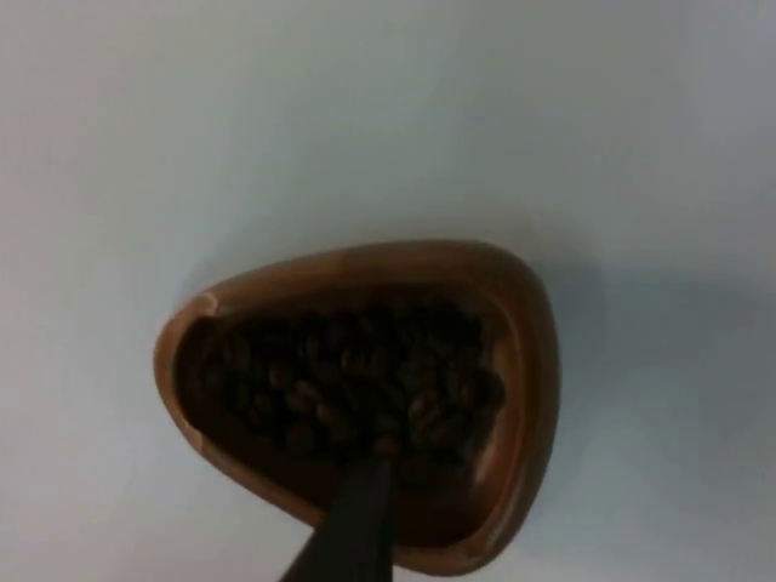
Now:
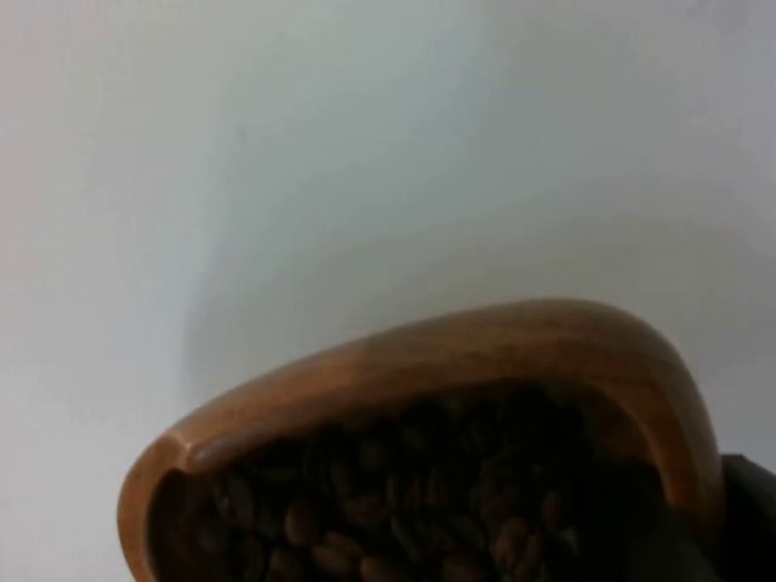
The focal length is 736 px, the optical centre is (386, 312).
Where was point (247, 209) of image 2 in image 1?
[363, 138]
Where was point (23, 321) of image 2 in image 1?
[157, 246]
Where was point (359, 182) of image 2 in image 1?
[466, 111]
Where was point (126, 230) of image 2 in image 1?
[253, 161]
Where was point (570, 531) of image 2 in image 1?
moved
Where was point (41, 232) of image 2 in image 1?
[175, 164]
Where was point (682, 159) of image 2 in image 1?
[758, 83]
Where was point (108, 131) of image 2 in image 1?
[238, 71]
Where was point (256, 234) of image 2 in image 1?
[371, 161]
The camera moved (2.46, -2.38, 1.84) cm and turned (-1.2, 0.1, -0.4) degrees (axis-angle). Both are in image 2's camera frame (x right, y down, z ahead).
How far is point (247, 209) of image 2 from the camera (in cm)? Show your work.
Match in image 1: (363, 138)
Lens distortion: small
Without the rotation = (363, 138) rotated by (1.2, -0.1, 0.4) degrees = (363, 121)
Disparity in x = 363 − 247 = 116 px
Pixels from centre = 363 − 386 = -23 px
Depth = (focal length × move right − pixels from centre × move ahead) / disparity = (736 × 2.46 − (-23) × 1.84) / 116 = (1810.56 − (-42.32)) / 116 = 1852.88 / 116 = 16.0 cm
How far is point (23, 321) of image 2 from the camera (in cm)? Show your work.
Match in image 1: (157, 246)
Lens distortion: small
Without the rotation = (157, 246) rotated by (1.2, -0.1, 0.4) degrees = (156, 229)
Disparity in x = 156 − 23 = 133 px
Pixels from centre = 156 − 386 = -230 px
Depth = (focal length × move right − pixels from centre × move ahead) / disparity = (736 × 2.46 − (-230) × 1.84) / 133 = (1810.56 − (-423.2)) / 133 = 2233.76 / 133 = 16.8 cm
